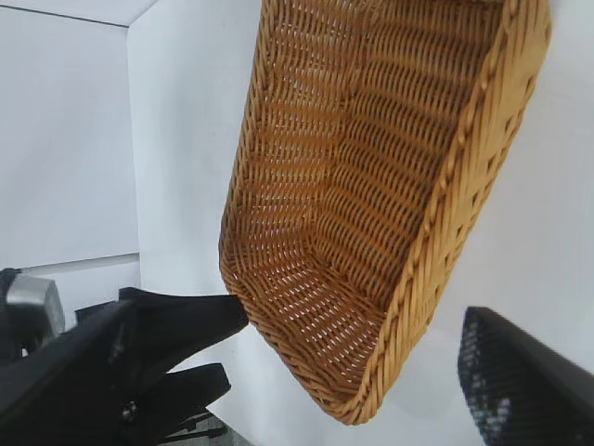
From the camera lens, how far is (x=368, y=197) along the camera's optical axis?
0.358 meters

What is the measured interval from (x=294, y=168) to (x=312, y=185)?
0.023m

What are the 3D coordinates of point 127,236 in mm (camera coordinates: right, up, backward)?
(-286, -41, -795)

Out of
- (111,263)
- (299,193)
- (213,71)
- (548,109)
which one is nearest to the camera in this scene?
(548,109)

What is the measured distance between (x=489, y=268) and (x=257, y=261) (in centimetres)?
17.4

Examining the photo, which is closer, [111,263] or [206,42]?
[206,42]

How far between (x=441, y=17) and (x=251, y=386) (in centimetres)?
41.1

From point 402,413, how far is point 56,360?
320 millimetres

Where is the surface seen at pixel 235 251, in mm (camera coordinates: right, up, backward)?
(-51, -31, -372)

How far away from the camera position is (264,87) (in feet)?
1.115

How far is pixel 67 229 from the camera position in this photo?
735 millimetres

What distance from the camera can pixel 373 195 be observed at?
0.354 meters

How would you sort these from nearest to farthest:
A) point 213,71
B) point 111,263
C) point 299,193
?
point 299,193
point 213,71
point 111,263

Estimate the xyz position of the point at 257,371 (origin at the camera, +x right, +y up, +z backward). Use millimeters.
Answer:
(-46, -171, -513)

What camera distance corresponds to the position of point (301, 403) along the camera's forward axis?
0.457m

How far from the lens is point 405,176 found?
1.083ft

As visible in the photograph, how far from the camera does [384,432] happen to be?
37.4 cm

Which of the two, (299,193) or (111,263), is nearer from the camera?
(299,193)

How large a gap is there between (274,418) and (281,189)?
25.9 cm

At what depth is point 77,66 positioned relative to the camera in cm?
71.1

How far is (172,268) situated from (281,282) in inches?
12.99

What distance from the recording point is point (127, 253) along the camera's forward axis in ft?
2.604
